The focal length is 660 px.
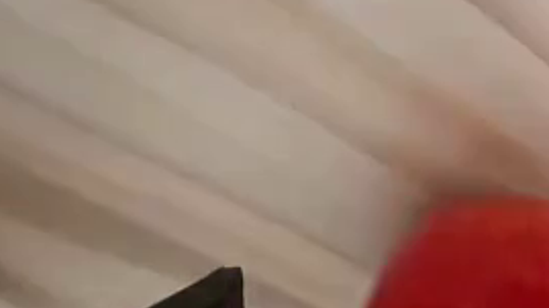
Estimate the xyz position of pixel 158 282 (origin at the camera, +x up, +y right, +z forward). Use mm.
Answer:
(-43, -37, 230)

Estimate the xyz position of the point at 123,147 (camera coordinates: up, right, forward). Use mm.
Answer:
(1, -41, 198)

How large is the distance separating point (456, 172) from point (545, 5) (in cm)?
5.4

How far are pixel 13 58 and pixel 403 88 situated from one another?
0.099 metres

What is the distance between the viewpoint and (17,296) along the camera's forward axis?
0.800 feet

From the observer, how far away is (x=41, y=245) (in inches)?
8.93

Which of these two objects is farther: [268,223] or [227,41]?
[268,223]

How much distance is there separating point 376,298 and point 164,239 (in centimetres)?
8.2

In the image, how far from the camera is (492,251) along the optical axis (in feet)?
0.478

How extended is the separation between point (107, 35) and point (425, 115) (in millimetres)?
83

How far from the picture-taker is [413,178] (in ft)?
0.617

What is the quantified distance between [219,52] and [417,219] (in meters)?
0.075

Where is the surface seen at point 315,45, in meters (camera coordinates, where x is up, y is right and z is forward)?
(0.027, 0.011, 0.168)

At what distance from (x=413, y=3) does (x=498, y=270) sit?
6.6cm

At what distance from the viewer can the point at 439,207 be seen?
193 millimetres

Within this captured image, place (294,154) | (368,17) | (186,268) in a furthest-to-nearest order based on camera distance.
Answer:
(186,268), (294,154), (368,17)

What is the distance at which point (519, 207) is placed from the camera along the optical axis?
0.158 metres

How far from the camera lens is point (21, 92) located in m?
0.192

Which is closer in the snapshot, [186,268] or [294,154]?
[294,154]

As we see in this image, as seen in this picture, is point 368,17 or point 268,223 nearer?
point 368,17

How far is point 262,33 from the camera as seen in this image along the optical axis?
169mm

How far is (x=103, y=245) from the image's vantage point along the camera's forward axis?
0.223 m

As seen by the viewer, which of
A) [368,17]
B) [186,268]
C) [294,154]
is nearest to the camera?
[368,17]
